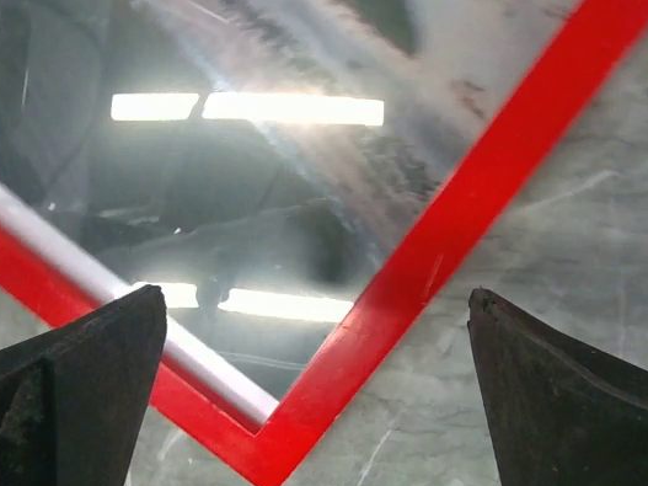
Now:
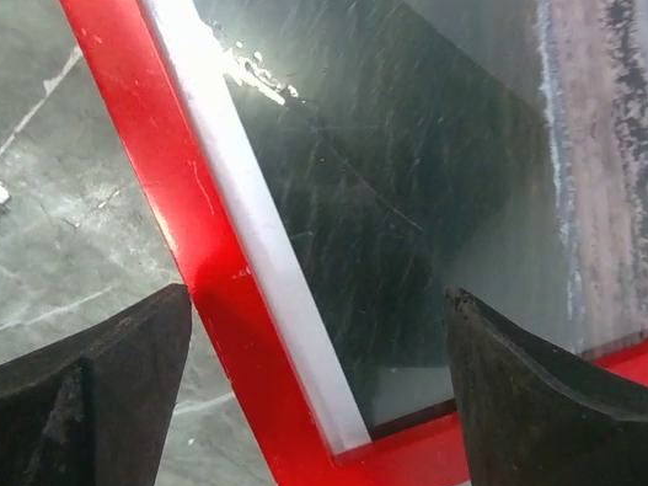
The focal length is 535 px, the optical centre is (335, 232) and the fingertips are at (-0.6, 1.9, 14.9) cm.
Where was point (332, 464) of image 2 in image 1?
[253, 434]
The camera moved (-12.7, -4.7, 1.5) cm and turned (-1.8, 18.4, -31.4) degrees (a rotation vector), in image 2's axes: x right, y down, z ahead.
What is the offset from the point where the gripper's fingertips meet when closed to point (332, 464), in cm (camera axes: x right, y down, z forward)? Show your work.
Same point in image 1: (253, 434)
Lens distortion: small
Corrected for the turn = (253, 434) rotated by (1.8, -18.4, 31.4) degrees = (-35, 311)
Disparity in x = -35 − 332 = -367 px
Pixels from centre = -35 − 335 = -370 px
Depth = (focal length × move right − pixels from centre × move ahead) / disparity = (535 × (-12.7) − (-370) × 1.5) / (-367) = (-6794.5 − (-555)) / (-367) = -6239.5 / (-367) = 17.0 cm
Right of the camera = (x − centre x) × depth / focal length = (332 − 335) × 17.0 / 535 = -0.1 cm
Down from the camera = (y − centre y) × depth / focal length = (464 − 232) × 17.0 / 535 = 7.4 cm
From the fingertips = (right, down, depth) − fingertips = (-0.1, 7.4, 17.0) − (-0.6, 1.9, 14.9) = (0.5, 5.5, 2.1) cm
Between the fingers? no
